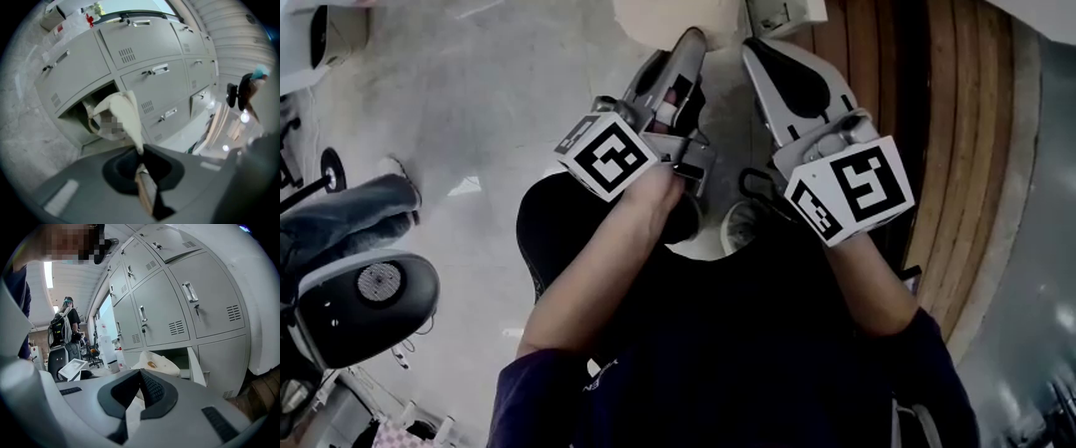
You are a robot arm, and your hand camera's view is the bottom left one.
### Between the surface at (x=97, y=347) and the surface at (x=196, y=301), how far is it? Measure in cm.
239.6 cm.

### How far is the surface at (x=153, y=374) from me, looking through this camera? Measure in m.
0.088 m.

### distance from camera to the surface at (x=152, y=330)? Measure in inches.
15.2 in.

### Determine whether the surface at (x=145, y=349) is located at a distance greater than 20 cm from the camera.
Yep.

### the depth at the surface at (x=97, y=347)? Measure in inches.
74.5 in.

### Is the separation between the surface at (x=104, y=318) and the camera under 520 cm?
Yep.

